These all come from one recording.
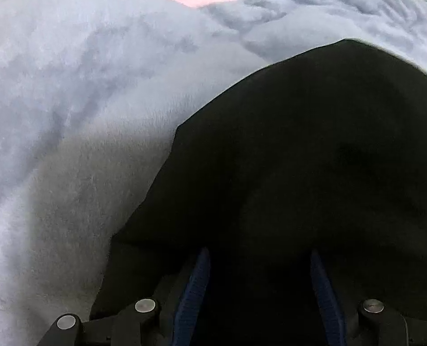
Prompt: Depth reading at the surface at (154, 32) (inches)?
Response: 6.7 inches

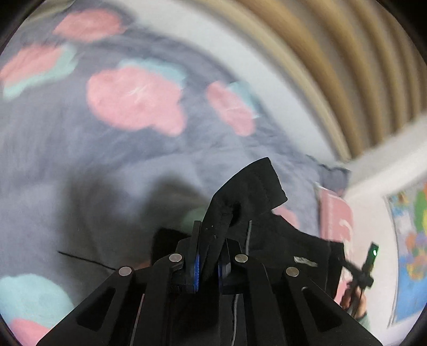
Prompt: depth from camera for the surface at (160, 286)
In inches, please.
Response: 2.2 inches

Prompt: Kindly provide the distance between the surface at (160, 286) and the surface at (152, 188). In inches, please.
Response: 8.6 inches

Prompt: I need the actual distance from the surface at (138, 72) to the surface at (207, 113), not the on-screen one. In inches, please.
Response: 8.5 inches

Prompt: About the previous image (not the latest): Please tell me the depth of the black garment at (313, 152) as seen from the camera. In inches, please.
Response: 4.4 inches

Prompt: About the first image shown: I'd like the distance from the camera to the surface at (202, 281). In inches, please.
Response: 3.9 inches

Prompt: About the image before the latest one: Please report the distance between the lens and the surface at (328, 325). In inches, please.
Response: 2.9 inches

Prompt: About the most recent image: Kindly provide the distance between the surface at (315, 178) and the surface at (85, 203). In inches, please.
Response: 39.1 inches

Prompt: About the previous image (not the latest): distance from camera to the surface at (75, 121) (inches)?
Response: 5.2 inches

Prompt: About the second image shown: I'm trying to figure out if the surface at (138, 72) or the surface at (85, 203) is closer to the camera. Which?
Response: the surface at (85, 203)

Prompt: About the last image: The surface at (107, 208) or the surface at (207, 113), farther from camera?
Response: the surface at (207, 113)

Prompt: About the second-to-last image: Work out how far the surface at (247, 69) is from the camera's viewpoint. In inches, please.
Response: 7.1 inches

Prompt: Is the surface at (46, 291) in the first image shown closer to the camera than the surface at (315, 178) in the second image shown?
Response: yes

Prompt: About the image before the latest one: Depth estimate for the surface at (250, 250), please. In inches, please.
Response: 4.3 inches

